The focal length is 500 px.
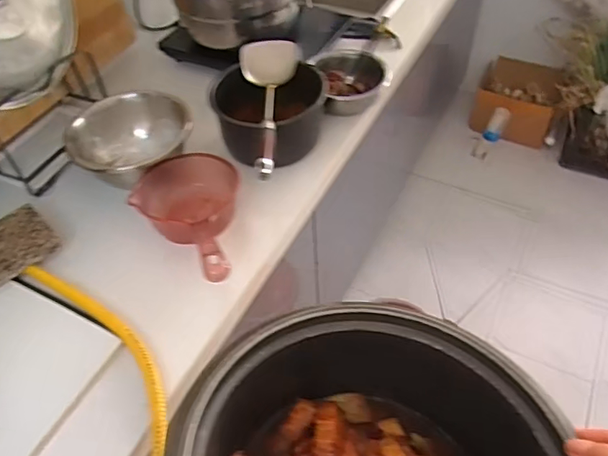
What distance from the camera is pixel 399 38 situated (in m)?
1.165

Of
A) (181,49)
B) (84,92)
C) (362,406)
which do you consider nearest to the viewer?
(362,406)

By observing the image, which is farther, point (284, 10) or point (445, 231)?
point (445, 231)

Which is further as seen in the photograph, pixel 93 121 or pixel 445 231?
pixel 445 231

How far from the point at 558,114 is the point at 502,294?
31.94 inches

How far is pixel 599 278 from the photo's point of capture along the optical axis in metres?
1.651

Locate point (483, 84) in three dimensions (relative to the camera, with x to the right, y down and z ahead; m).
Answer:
(0.769, -0.617, 2.184)

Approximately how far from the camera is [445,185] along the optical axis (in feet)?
6.575

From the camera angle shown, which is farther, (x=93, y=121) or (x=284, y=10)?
(x=284, y=10)

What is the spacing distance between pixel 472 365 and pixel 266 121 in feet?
1.610

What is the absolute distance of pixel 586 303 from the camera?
5.275ft

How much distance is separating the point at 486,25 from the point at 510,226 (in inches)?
33.60

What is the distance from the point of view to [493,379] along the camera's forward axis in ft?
1.404

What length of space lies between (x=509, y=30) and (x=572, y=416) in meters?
1.474

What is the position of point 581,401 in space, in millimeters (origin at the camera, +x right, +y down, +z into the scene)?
(782, 490, 1440)

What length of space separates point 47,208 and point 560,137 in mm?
1885

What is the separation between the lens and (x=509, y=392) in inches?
16.46

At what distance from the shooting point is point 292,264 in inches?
57.62

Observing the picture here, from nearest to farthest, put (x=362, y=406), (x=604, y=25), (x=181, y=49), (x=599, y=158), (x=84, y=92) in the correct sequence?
(x=362, y=406)
(x=84, y=92)
(x=181, y=49)
(x=604, y=25)
(x=599, y=158)

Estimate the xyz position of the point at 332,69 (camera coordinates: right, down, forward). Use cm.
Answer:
(5.6, -32.1, 102.0)

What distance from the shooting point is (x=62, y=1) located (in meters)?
0.862

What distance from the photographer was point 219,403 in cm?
39.4

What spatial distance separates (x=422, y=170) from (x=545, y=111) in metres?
0.525
